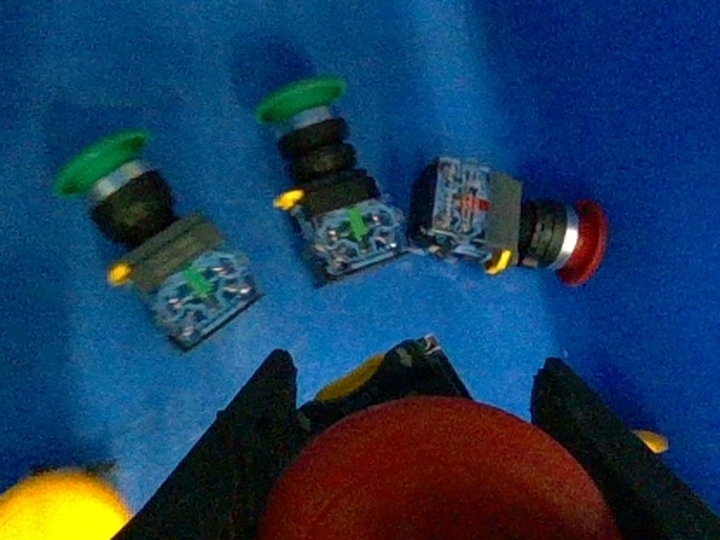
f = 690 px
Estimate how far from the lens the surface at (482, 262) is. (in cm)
28.6 centimeters
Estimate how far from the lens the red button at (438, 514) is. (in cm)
6.9 centimeters
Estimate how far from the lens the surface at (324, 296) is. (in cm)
27.4 centimeters
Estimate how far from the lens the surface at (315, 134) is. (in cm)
25.6 centimeters
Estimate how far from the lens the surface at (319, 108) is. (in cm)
26.0 centimeters
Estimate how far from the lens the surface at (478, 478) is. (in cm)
7.0 centimeters
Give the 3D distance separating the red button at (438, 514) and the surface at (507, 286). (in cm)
24.0 centimeters
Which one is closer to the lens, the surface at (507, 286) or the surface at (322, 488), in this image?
The surface at (322, 488)
